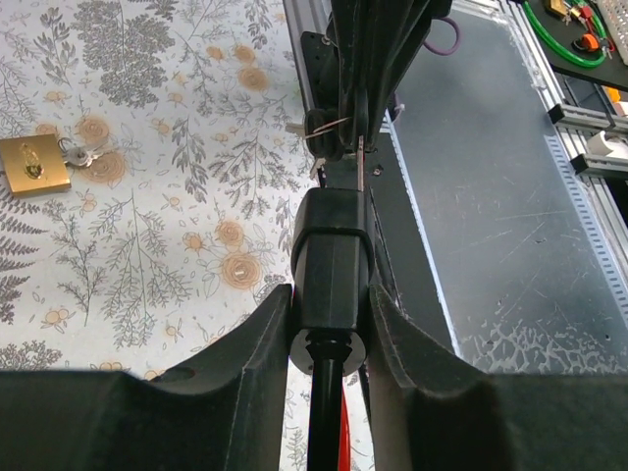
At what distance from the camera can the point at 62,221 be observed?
39.0 centimetres

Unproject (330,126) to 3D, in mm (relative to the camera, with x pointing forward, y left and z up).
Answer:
(219, -9, 57)

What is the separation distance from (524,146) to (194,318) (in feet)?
2.00

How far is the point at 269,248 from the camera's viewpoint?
0.45 meters

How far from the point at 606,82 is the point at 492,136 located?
55.6 cm

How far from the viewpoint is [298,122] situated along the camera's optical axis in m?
0.54

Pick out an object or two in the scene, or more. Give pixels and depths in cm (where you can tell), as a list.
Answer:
- brass padlock (33, 163): 38.7 cm
- thin metal blade (360, 162)

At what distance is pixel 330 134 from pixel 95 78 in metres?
0.36

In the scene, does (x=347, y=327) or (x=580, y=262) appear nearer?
(x=347, y=327)

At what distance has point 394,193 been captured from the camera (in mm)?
545

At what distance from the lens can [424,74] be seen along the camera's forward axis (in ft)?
2.23

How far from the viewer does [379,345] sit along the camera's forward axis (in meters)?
0.10

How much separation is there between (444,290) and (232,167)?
0.957 feet

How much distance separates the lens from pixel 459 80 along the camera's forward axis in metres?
0.71

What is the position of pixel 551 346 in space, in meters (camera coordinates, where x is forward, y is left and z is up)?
(0.538, -0.316, -0.148)

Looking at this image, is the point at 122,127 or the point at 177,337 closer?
the point at 177,337

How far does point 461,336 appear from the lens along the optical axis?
0.49 m

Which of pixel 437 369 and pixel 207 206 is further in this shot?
pixel 207 206
